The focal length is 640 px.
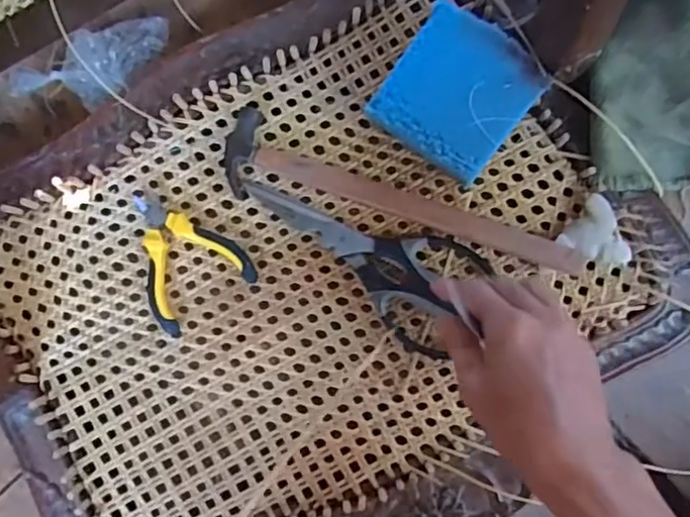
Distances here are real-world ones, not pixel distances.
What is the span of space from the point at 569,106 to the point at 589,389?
20.2 centimetres

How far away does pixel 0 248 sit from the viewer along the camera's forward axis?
0.491m

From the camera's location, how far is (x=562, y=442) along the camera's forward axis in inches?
13.21

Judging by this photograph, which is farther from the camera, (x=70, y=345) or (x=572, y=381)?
(x=70, y=345)

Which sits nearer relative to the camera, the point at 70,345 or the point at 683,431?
the point at 70,345

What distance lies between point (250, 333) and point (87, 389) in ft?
0.432

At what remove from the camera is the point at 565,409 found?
34.1cm

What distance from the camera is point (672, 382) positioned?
46.94 inches

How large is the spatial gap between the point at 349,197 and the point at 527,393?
0.203 m

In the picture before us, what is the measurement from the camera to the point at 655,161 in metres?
0.489

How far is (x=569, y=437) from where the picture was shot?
0.336 metres

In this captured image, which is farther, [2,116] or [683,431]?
[683,431]

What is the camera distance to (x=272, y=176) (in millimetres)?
483

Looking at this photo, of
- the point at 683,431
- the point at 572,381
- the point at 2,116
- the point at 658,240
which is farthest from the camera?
the point at 683,431

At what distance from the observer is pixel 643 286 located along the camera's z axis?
47.2cm

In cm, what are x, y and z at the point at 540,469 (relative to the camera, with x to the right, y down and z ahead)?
(10.4, 11.2, 34.1)

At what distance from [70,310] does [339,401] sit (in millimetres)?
216

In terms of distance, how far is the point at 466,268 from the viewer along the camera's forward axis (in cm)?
47.6

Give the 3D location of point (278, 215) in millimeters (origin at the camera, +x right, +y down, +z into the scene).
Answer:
(-50, -32, 482)

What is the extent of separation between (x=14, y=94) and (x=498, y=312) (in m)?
0.441

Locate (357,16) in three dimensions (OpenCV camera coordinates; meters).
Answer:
(0.009, -0.177, 0.468)

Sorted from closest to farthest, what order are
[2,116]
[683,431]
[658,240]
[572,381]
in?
[572,381] < [658,240] < [2,116] < [683,431]

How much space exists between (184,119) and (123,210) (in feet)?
0.272
